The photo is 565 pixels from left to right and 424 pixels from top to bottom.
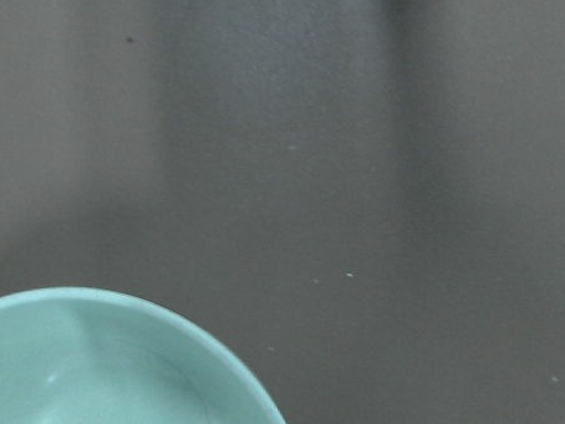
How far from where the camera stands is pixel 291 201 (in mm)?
220

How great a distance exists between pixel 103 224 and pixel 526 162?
0.164m

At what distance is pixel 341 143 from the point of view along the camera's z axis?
22.2 centimetres

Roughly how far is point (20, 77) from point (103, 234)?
0.073 meters

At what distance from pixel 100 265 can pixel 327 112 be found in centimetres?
10.6

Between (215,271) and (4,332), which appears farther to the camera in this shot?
(215,271)

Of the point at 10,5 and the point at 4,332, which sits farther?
the point at 10,5

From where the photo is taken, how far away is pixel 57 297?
0.592 feet

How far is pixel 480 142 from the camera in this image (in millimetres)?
221

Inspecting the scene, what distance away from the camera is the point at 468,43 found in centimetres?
22.5

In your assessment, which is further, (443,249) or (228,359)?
(443,249)

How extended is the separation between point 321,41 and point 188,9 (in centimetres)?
5.5

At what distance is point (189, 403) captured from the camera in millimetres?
199

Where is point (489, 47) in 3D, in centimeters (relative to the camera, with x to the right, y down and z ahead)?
(8.0, -6.4, 22.5)

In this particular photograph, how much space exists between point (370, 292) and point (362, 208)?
0.032 metres

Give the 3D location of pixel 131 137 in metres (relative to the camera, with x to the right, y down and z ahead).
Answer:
(-0.059, -0.029, 0.223)

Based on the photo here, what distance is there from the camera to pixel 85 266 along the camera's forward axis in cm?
21.8

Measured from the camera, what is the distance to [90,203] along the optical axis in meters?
0.221

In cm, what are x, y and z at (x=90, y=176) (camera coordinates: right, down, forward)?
(-7.5, -1.4, 22.2)

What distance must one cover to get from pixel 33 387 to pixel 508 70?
0.210 metres

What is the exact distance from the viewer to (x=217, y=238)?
0.218 meters
